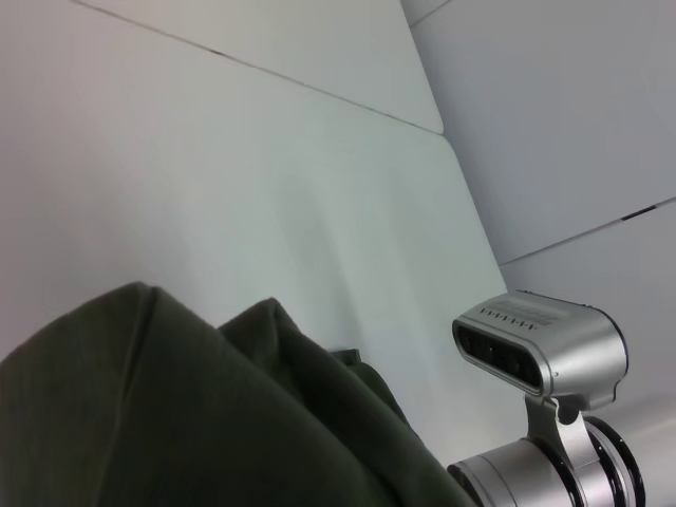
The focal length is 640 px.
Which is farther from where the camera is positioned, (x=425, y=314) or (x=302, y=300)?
(x=425, y=314)

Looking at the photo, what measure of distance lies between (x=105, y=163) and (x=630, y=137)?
26.28 inches

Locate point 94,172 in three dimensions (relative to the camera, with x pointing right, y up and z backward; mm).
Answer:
(-138, 50, -378)

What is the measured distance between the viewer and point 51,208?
0.345 metres

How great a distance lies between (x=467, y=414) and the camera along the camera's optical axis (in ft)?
2.105

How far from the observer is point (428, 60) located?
3.139 ft

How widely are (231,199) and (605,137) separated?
562 millimetres

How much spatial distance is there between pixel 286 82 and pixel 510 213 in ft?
1.403

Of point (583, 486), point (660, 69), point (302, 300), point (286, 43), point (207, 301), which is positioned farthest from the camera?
point (660, 69)

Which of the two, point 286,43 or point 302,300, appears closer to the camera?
point 302,300

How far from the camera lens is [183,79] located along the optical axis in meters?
0.479

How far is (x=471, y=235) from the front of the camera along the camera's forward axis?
84.6cm

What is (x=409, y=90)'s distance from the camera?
2.827 feet

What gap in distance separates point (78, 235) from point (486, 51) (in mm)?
714

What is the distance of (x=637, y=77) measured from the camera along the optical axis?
2.631 ft

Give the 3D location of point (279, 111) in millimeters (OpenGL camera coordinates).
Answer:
(-46, 130, -573)

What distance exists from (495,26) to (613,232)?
325mm

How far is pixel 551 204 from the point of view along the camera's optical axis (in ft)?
2.843

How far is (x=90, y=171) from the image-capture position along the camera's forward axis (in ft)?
1.232

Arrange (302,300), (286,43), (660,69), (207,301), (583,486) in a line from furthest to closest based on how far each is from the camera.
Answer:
(660,69), (286,43), (302,300), (207,301), (583,486)

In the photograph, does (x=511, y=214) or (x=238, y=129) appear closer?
(x=238, y=129)

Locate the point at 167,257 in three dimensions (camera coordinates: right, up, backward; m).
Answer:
(-0.101, 0.000, -0.397)

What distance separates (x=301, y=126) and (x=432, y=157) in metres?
0.293
